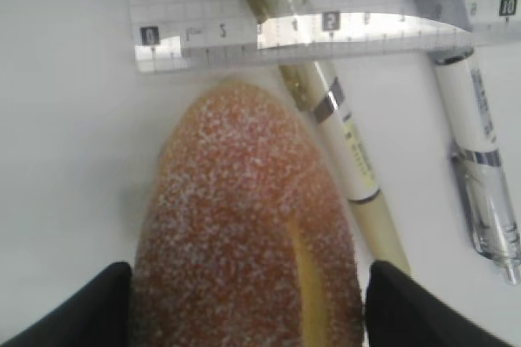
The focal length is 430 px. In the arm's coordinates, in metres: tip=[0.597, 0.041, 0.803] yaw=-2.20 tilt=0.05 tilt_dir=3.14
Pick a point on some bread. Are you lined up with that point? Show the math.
Bread: at (246, 248)
Going straight down, the gripper lands at: (250, 293)
Offset right in the picture ≈ -0.002 m
Offset up in the picture ≈ 0.027 m
Picture right, in the arm's axes = (cos(yaw), sin(yaw)) = (cos(-2.20), sin(-2.20)) = (-0.589, -0.808)
Picture up, in the arm's axes = (-sin(yaw), cos(yaw)) = (0.808, -0.589)
Move = offset right × picture right + offset up × picture up = -0.002 × (-0.589, -0.808) + 0.027 × (0.808, -0.589) = (0.023, -0.014) m
Target = tip + move = (0.597, 0.041) + (0.023, -0.014) = (0.620, 0.027) m
Length of the move = √(0.023² + (-0.014)²) = 0.027 m
Lined up (within 0.02 m)? 0.027 ≥ 0.02, so no
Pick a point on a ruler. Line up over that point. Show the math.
Ruler: at (311, 33)
Going straight down, the gripper lands at: (250, 293)
Offset right in the picture ≈ 0.018 m
Offset up in the picture ≈ 0.067 m
Picture right, in the arm's axes = (cos(yaw), sin(yaw)) = (cos(-2.20), sin(-2.20)) = (-0.589, -0.808)
Picture up, in the arm's axes = (-sin(yaw), cos(yaw)) = (0.808, -0.589)
Move = offset right × picture right + offset up × picture up = 0.018 × (-0.589, -0.808) + 0.067 × (0.808, -0.589) = (0.044, -0.054) m
Target = tip + move = (0.597, 0.041) + (0.044, -0.054) = (0.641, -0.013) m
Length of the move = √(0.044² + (-0.054)²) = 0.070 m
Lined up already (within 0.02 m)? 0.070 ≥ 0.02, so no
